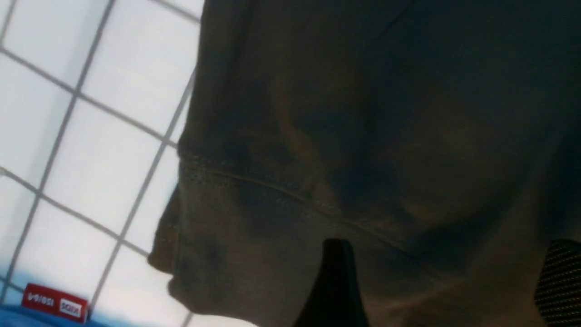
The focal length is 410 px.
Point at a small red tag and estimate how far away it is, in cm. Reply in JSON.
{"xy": [54, 303], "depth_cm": 16.8}
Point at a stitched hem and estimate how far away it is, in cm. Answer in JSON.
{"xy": [272, 186], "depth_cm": 14.1}
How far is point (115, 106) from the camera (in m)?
0.153
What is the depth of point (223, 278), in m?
0.151
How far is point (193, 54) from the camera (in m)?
0.145
